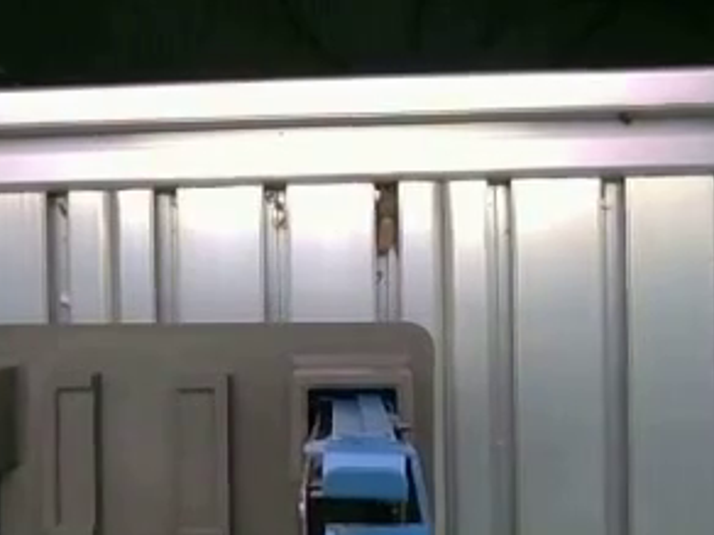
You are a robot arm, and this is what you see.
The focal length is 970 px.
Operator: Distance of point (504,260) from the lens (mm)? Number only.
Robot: 350
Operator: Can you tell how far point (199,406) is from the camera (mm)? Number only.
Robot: 330
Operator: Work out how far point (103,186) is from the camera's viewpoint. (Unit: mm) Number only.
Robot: 350
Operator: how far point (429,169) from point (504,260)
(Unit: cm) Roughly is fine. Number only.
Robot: 4
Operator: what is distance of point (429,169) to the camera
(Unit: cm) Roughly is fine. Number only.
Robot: 35
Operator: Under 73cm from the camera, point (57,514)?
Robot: Yes.
